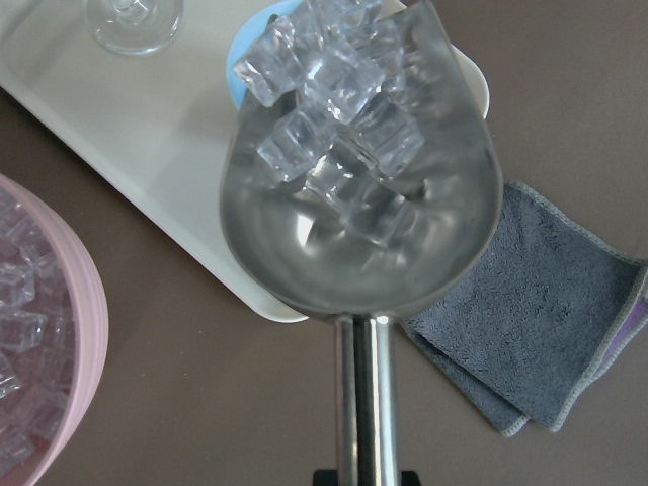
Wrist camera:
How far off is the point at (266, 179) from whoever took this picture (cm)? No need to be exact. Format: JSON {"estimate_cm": 16}
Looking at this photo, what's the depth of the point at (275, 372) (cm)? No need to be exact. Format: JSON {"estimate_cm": 31}
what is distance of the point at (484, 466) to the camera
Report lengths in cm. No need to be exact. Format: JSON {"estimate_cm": 31}
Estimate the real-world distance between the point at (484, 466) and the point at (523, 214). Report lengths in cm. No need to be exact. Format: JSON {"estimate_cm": 17}
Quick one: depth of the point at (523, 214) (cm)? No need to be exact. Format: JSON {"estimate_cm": 31}
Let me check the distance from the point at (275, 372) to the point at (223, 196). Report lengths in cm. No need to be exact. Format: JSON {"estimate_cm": 18}
